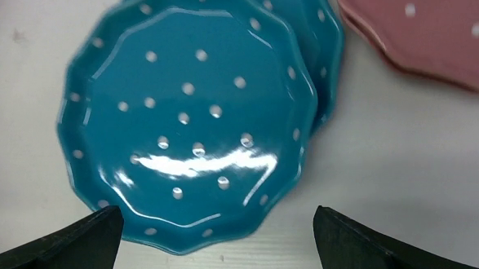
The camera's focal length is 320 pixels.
The pink plate near <420, 18> stays where it is. Does the teal blue plate near <187, 116> need to be moved left or right to reach it?
Right
Compared with the teal blue plate near <187, 116>, is the pink plate near <420, 18> down or up in the picture?
Up
